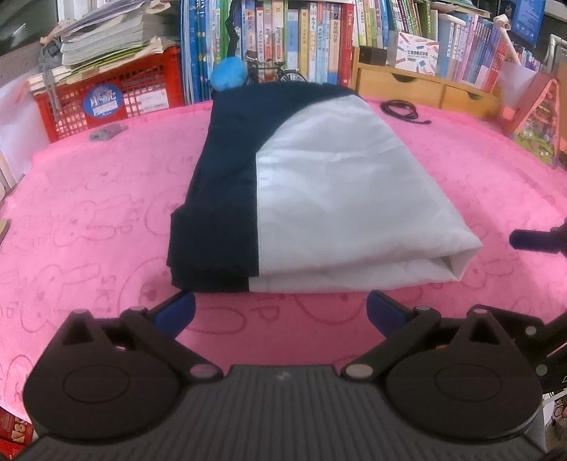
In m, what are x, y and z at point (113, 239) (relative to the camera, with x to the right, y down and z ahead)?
(-0.160, 0.008, 0.216)

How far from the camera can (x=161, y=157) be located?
1.060ft

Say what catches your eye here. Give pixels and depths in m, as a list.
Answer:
- folded garment (312, 199): 0.174 m
- pink rabbit-print cloth (106, 213): 0.242 m
- red crate (106, 96): 0.404 m

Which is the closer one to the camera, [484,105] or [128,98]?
[128,98]

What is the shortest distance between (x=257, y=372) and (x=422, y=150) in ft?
1.346

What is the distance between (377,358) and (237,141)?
197 millimetres

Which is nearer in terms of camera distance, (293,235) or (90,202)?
(293,235)

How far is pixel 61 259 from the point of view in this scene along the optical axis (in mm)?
196

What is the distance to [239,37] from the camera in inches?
16.39

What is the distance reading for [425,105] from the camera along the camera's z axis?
0.520 meters

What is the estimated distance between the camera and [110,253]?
0.204 meters

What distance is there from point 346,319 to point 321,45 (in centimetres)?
53.6

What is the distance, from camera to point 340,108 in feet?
0.907

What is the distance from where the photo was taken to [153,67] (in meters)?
0.390

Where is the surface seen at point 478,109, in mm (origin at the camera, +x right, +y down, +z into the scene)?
(529, -328, 518)

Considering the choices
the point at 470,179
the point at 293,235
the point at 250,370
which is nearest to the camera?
the point at 250,370

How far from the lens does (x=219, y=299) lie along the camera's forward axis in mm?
180

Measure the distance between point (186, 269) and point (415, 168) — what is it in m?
0.204
